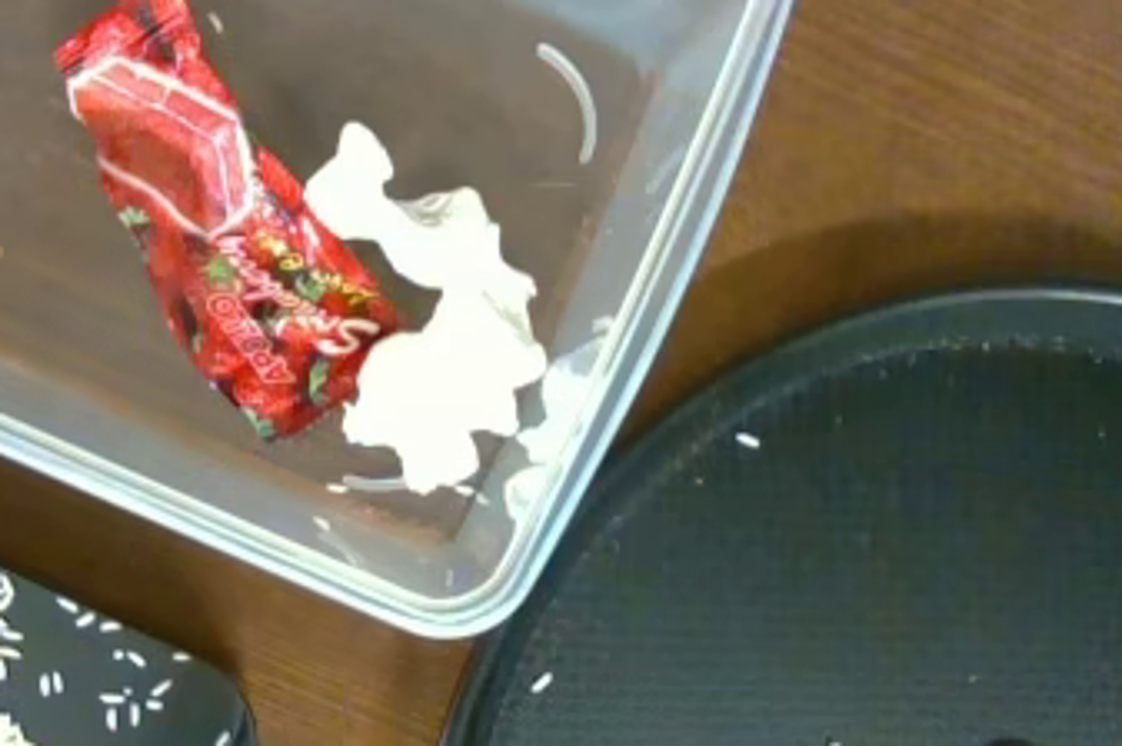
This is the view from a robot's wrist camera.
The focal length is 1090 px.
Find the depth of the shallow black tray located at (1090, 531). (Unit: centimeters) 32.7 cm.
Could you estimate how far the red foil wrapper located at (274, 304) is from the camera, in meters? 0.314 m.
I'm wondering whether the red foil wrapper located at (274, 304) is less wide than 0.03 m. No.
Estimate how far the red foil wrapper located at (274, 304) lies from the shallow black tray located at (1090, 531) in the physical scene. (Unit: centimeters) 25.5 cm.
